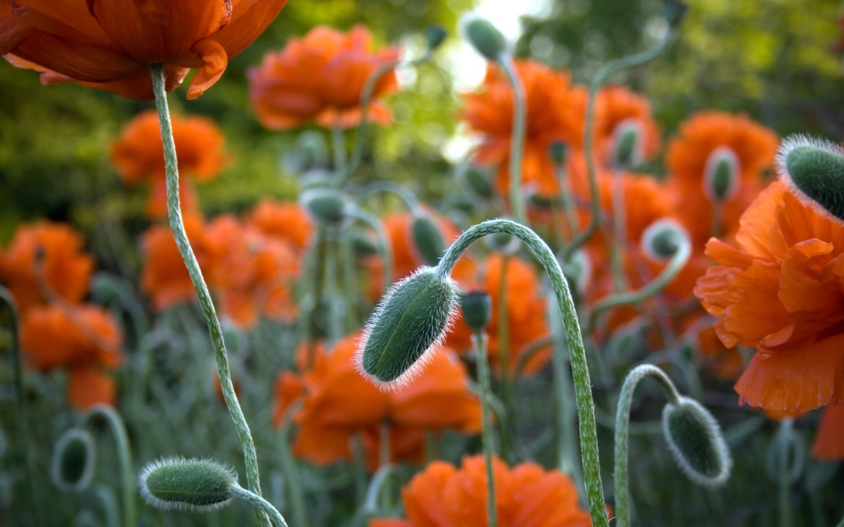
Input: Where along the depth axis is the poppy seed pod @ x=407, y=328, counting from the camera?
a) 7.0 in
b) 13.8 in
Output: b
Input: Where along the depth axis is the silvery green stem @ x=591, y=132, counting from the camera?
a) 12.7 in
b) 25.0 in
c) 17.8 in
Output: b
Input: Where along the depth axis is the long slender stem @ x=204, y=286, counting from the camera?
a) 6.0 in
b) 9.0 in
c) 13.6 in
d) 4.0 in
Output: c
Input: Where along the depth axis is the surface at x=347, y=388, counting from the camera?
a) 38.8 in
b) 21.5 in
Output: b
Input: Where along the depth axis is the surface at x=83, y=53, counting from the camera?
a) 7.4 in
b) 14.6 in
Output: b
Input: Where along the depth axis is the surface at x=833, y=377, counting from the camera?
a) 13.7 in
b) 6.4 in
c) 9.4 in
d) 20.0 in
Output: a
